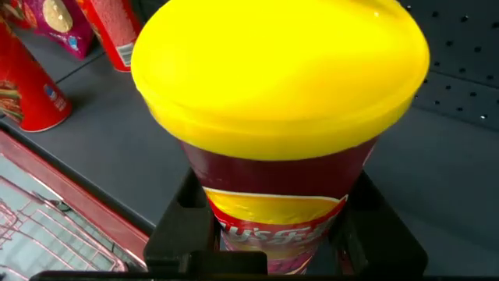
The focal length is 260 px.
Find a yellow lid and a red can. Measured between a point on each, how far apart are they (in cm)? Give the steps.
Yellow lid: at (290, 85), depth ≈ 4.7 cm
Red can: at (115, 23), depth ≈ 33.7 cm
Offset across the image ≈ 23.6 cm
Depth offset = 33.7 - 4.7 = 29.0 cm
Distance = sqrt(offset across the image^2 + depth offset^2) = sqrt(23.6^2 + 29.0^2) = 37.4 cm
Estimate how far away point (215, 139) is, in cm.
4.4
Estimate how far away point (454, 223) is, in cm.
23.7
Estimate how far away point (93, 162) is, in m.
0.292
